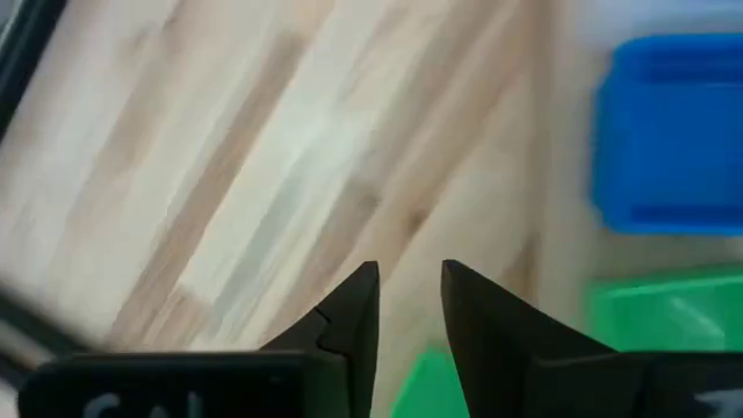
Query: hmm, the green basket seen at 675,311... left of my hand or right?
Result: Right.
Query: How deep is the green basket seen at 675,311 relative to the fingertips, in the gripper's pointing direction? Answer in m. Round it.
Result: 0.16 meters.
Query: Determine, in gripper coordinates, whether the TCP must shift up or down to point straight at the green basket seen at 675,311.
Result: Down.
